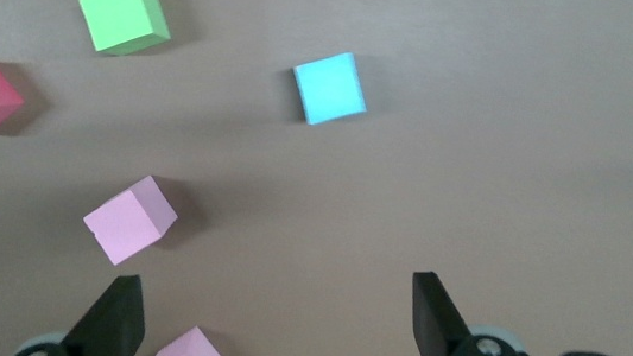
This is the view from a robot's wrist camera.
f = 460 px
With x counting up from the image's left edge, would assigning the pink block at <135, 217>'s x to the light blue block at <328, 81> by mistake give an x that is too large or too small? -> too small
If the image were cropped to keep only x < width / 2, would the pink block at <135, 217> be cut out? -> no
